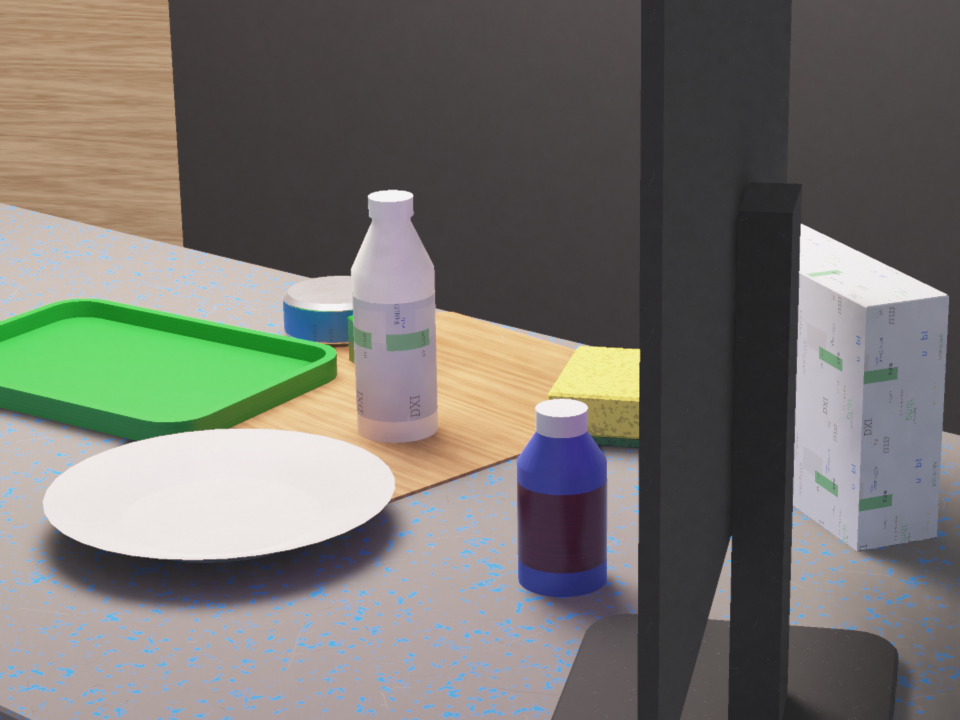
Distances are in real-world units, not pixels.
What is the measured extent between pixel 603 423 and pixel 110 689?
448mm

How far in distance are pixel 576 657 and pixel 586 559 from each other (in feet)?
0.34

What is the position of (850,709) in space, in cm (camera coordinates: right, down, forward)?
(18.8, 17.8, 114.1)

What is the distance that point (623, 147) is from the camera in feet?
6.87

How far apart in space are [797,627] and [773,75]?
0.30 m

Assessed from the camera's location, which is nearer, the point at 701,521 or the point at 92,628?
the point at 701,521

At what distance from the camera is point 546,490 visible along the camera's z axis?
128.2 cm

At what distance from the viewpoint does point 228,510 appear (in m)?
1.42

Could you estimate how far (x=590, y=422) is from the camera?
4.997 feet

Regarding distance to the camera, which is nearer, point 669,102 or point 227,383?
point 669,102

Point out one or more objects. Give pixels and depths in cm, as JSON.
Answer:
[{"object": "tray", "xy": [149, 369], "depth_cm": 168.9}]

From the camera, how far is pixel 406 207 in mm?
1505

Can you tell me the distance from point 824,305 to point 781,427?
30.8cm

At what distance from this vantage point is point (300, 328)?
1.74m

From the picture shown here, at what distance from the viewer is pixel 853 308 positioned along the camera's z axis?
1320 millimetres

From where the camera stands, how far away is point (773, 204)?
1040mm

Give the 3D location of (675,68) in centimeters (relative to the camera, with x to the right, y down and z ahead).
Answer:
(6.9, -10.3, 79.5)
